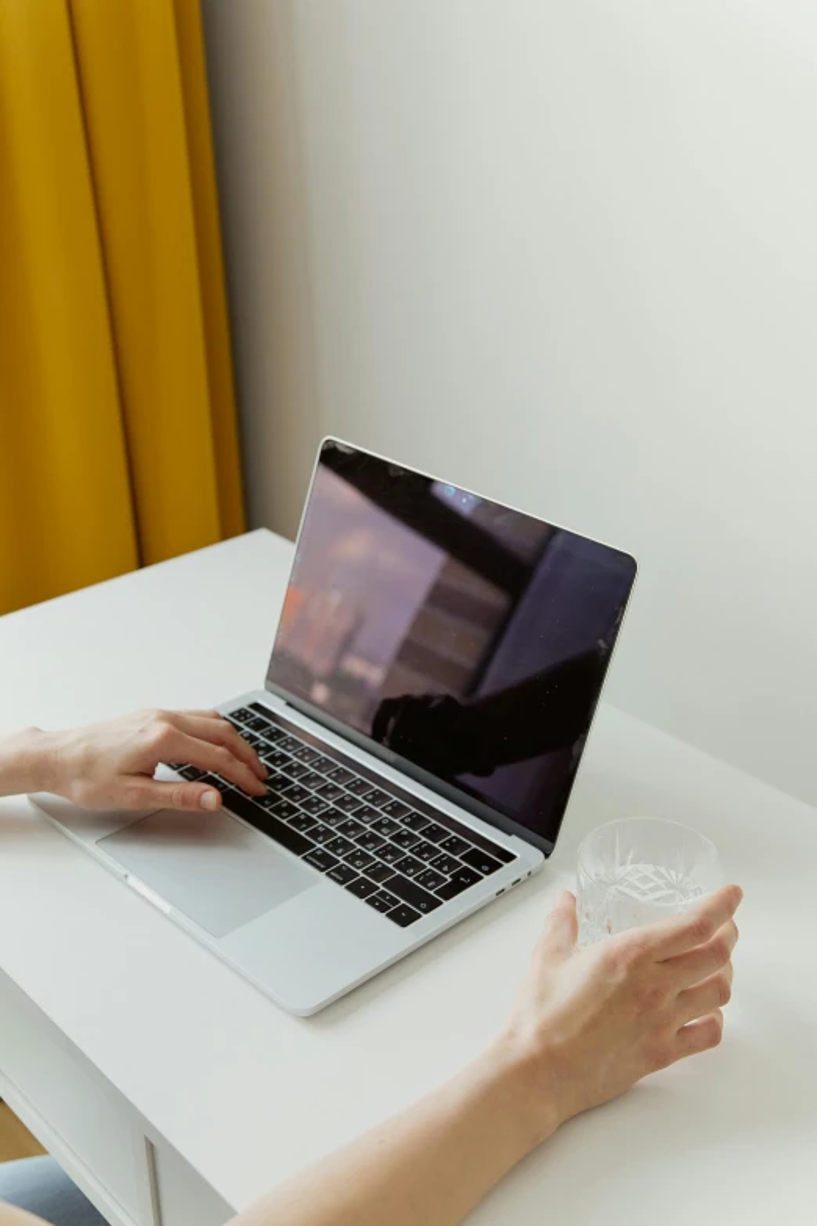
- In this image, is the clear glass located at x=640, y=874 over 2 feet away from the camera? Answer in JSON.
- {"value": true}
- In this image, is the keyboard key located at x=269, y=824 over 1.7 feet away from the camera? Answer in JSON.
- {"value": true}
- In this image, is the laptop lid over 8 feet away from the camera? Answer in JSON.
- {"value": false}
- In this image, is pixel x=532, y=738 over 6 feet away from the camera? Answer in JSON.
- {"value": false}
